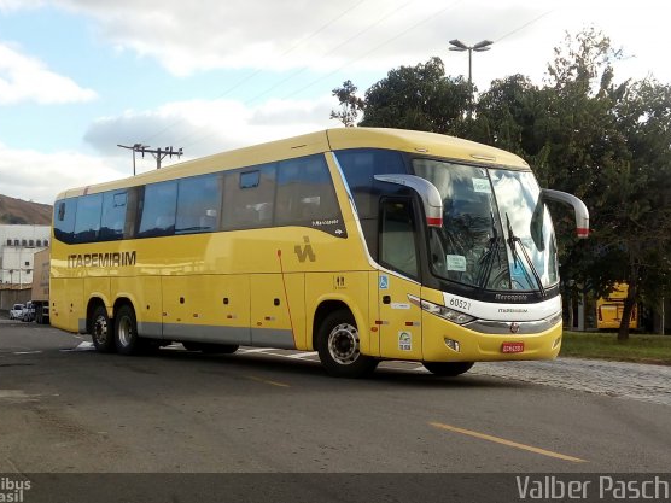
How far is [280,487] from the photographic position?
5876mm

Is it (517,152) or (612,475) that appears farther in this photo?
(517,152)

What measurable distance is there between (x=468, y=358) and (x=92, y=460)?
5.81 metres

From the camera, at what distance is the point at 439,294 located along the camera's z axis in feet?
36.2

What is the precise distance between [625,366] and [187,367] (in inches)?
340

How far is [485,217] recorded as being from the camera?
1152 centimetres

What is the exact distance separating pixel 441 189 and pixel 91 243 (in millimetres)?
10926

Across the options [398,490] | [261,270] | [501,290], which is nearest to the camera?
[398,490]

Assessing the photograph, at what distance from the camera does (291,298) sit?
1330 cm

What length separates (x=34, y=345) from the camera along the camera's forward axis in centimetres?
2282

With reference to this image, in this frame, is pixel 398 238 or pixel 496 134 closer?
pixel 398 238

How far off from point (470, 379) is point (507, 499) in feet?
24.7

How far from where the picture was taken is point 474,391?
36.7 feet

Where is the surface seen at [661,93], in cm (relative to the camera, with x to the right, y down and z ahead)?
(1015, -491, 2470)

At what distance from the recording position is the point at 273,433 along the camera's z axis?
7.89m

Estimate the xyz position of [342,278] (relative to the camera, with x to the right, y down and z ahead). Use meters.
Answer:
(0.10, 0.41, 12.33)

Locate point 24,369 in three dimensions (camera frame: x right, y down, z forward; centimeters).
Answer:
(-576, 219, 1464)

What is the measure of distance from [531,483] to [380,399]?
4.26m

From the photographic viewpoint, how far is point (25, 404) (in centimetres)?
1003

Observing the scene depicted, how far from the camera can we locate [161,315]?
55.4ft

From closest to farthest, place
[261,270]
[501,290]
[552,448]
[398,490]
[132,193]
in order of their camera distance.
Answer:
1. [398,490]
2. [552,448]
3. [501,290]
4. [261,270]
5. [132,193]

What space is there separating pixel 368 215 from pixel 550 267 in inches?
113
